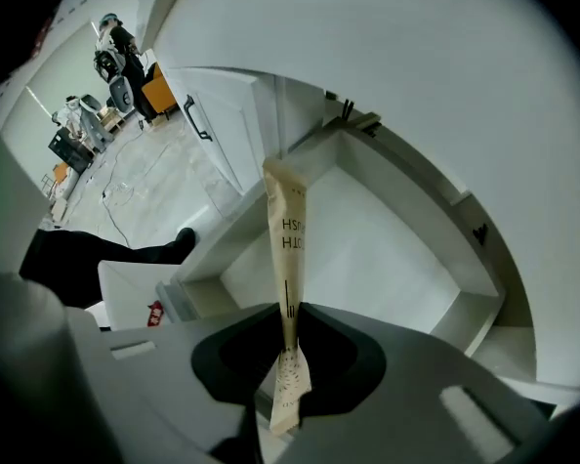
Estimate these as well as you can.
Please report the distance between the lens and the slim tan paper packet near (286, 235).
3.9 inches
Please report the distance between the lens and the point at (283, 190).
4.0 inches
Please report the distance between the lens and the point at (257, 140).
4.8 inches
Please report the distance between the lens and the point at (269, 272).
5.8 inches
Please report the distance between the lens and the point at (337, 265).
5.6 inches
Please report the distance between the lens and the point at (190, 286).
4.9 inches
